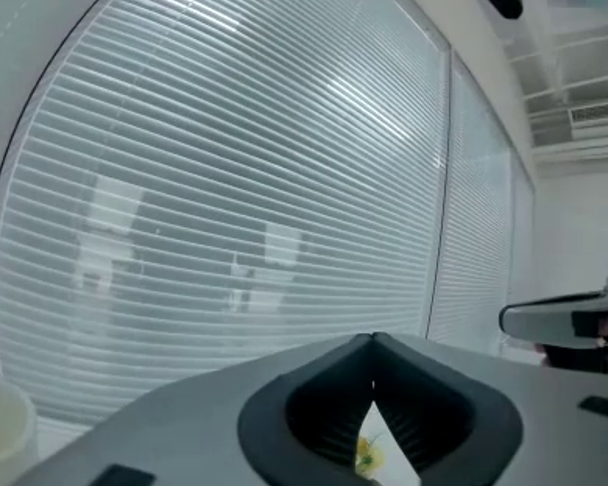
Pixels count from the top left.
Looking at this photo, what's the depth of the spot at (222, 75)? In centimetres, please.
40.0 centimetres.
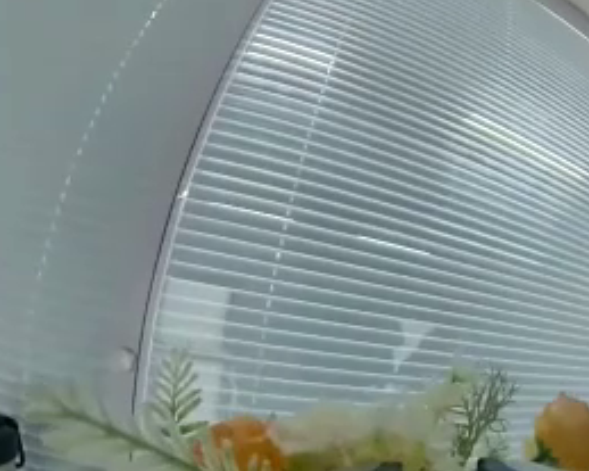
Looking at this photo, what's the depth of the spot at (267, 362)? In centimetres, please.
48.0 centimetres.
